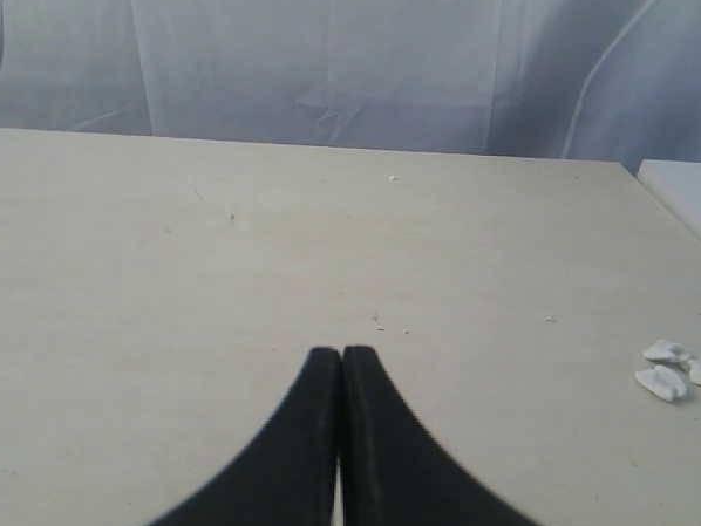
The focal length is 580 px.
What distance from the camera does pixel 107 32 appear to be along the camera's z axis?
67.9 cm

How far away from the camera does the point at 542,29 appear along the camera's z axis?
68.0 cm

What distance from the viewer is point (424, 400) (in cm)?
35.7

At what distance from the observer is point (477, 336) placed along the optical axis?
0.41 meters

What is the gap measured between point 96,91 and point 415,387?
0.58 meters

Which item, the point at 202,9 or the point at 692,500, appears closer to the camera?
the point at 692,500

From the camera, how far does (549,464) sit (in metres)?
0.33

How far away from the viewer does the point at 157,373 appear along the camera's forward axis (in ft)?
1.19

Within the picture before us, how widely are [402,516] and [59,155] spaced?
64.3 centimetres

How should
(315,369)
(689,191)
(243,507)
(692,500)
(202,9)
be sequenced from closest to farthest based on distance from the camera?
(243,507) → (315,369) → (692,500) → (689,191) → (202,9)

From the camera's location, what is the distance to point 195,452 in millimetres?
317

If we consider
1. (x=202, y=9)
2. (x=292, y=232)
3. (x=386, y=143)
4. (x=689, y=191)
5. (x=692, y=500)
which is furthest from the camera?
(x=386, y=143)

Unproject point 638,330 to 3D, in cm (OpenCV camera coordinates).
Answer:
(20.7, 4.9, 42.5)

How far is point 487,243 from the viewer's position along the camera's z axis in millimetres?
511

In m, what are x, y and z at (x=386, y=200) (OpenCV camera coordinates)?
(0.035, -0.061, 0.566)

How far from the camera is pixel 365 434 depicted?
85mm

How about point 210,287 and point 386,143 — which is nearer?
point 210,287

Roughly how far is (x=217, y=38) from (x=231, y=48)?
0.065 ft

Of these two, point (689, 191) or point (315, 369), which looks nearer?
point (315, 369)

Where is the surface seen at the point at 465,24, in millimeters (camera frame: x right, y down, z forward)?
(137, -283, 676)

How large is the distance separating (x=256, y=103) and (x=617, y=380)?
0.53 m

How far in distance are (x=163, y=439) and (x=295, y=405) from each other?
260 mm

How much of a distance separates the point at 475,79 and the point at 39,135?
51.6 cm
